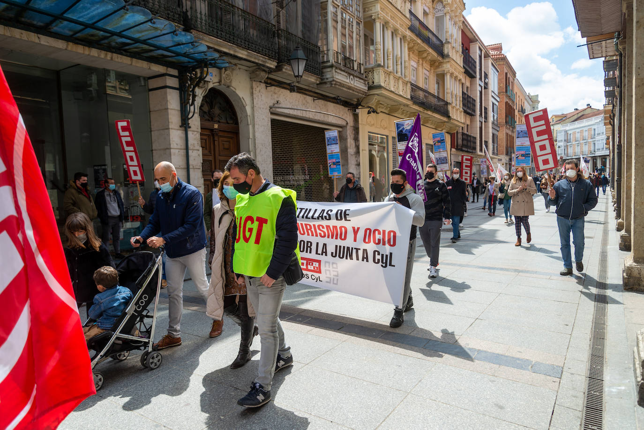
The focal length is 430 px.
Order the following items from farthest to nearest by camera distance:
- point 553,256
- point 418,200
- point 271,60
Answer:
point 271,60 > point 553,256 > point 418,200

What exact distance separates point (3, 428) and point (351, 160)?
1817 centimetres

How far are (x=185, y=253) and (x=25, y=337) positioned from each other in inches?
134

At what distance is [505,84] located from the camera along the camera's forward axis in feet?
175

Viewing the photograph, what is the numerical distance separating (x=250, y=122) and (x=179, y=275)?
920 centimetres

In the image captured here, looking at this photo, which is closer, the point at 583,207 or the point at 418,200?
the point at 418,200

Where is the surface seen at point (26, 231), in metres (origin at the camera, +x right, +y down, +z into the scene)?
(-0.78, 0.04, 1.13)

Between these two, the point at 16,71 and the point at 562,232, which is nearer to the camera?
the point at 562,232

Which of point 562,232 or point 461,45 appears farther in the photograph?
point 461,45

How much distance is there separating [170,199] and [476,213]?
1823 centimetres

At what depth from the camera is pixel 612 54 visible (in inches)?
537

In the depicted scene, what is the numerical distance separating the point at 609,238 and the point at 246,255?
1116 centimetres

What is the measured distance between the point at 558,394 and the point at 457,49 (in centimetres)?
3056

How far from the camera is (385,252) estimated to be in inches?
203

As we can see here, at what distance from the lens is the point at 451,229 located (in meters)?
13.9

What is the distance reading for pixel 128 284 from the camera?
13.9 feet

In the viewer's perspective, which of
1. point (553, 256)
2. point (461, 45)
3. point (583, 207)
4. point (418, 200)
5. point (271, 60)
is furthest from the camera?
point (461, 45)

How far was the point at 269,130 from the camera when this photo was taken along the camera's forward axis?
45.4 ft

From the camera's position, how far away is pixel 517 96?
6588cm

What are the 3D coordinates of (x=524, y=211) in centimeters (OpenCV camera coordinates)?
(480, -8, 1020)

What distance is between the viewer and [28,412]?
1122 millimetres

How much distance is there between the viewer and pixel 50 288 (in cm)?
118

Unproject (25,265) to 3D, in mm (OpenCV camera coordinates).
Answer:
(-783, 133, 1134)
